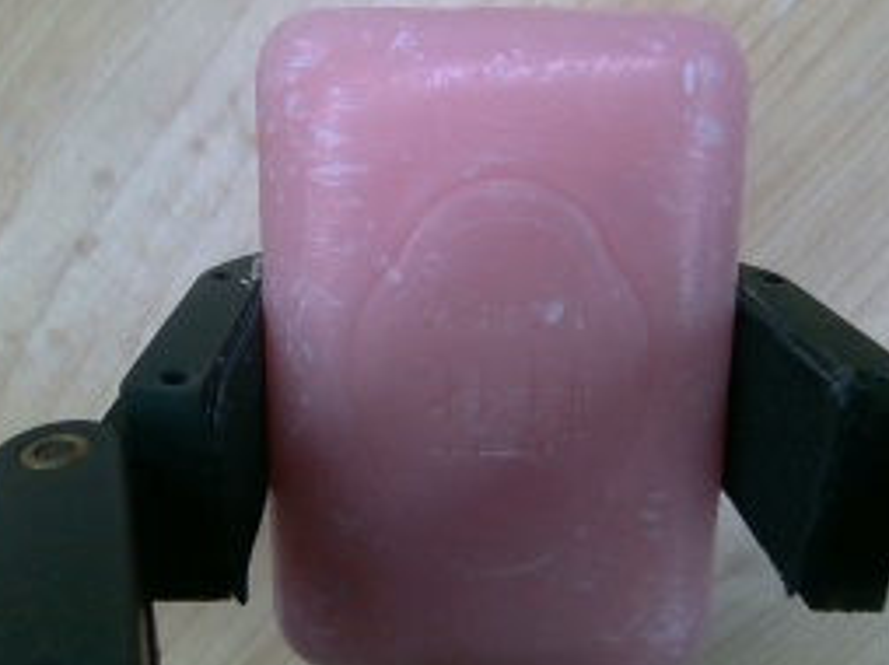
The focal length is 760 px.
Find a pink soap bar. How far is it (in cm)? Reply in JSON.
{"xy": [505, 145], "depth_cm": 7.3}
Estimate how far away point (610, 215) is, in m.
0.07
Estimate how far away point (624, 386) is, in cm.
7.8
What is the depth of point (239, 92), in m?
0.13
